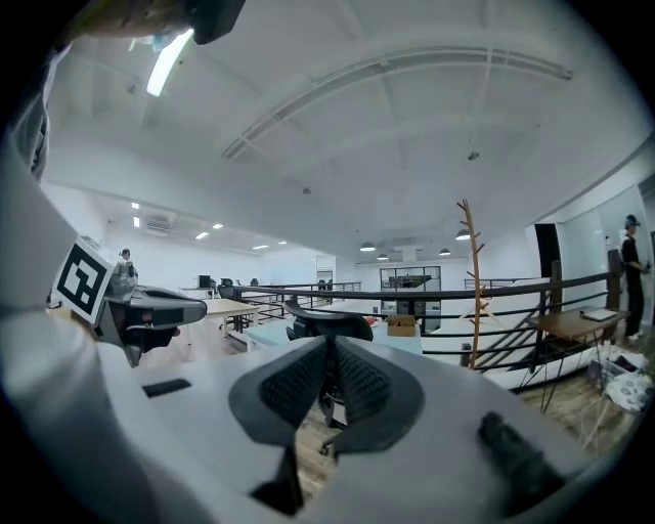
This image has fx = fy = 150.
3D distance between point 286,166 and the desk at 269,335 (m): 3.44
